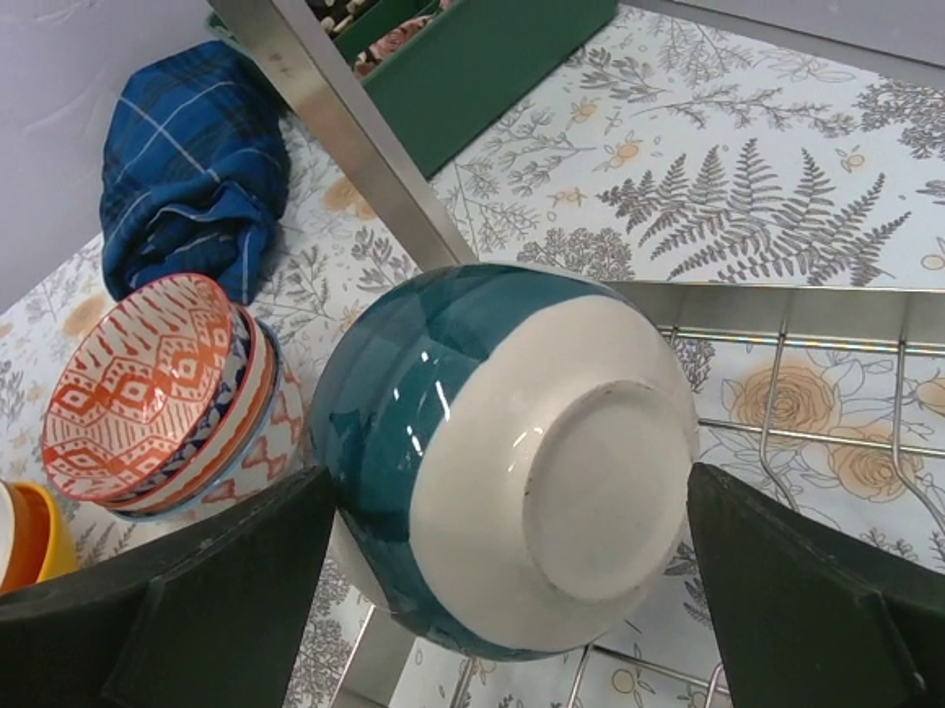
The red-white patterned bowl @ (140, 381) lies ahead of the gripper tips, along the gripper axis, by 15 cm.
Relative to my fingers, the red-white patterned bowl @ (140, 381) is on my left.
